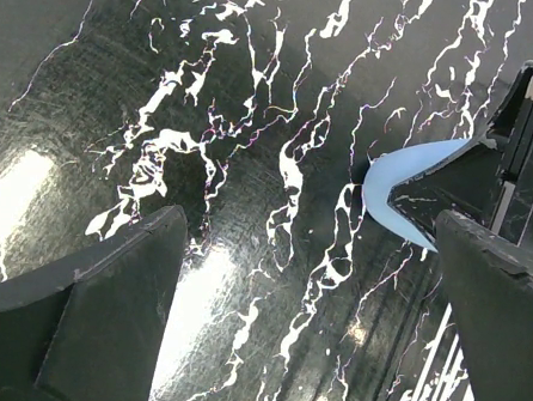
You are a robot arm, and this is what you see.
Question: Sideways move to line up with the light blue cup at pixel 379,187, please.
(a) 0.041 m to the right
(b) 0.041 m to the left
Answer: (a)

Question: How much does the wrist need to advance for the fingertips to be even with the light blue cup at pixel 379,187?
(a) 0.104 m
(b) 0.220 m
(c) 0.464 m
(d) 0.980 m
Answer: (a)

